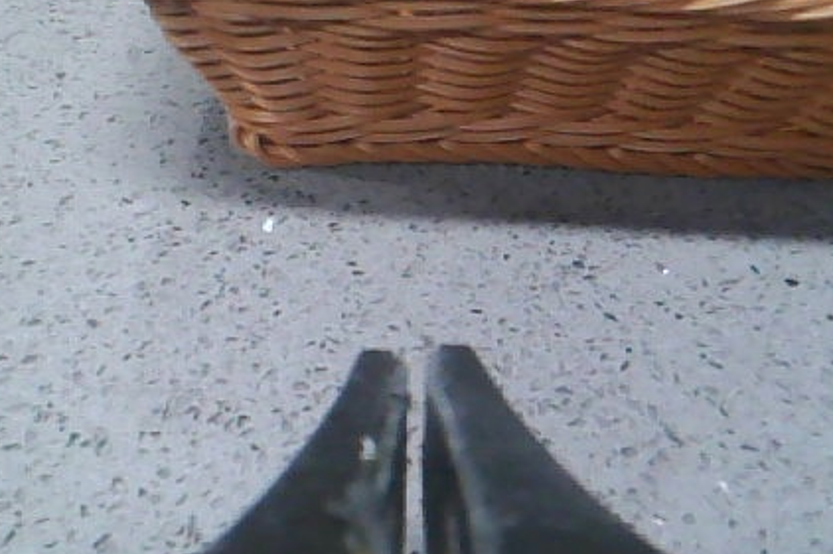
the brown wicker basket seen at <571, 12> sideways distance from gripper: right: 3.1 cm
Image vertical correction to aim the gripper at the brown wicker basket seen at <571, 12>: up
